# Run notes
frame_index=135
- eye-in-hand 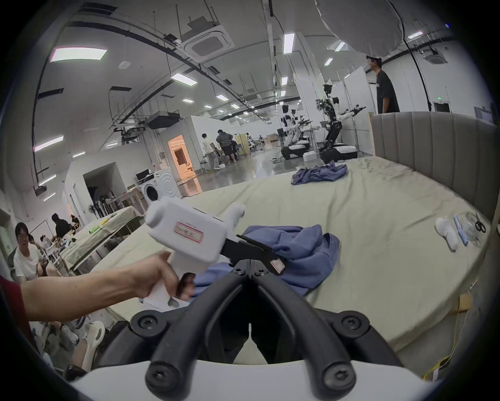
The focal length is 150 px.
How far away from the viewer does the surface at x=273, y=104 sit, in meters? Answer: Roughly 6.76 meters
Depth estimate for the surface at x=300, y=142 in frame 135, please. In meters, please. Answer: Roughly 4.07 meters
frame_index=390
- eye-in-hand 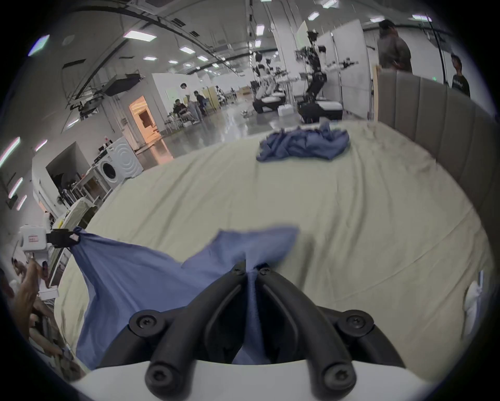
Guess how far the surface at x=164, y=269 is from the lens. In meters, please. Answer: Roughly 0.24 meters
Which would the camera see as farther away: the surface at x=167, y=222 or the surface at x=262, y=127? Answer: The surface at x=262, y=127
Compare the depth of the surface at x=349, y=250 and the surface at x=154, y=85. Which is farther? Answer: The surface at x=154, y=85
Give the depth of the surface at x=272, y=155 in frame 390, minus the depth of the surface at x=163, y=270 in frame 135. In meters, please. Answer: 0.32 meters
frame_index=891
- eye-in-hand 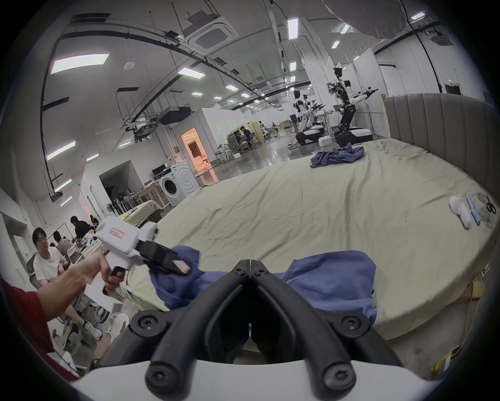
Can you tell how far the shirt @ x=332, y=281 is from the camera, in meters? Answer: Roughly 0.19 meters
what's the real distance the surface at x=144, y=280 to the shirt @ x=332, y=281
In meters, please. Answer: Roughly 0.62 meters
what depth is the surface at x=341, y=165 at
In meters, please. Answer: Roughly 0.70 meters
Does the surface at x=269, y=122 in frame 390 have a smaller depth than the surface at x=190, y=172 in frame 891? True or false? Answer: True
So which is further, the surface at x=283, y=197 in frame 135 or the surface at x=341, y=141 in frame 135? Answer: The surface at x=341, y=141 in frame 135
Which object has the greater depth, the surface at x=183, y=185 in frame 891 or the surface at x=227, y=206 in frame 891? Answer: The surface at x=183, y=185 in frame 891
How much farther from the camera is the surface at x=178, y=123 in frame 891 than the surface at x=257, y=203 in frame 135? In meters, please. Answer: 6.00 meters
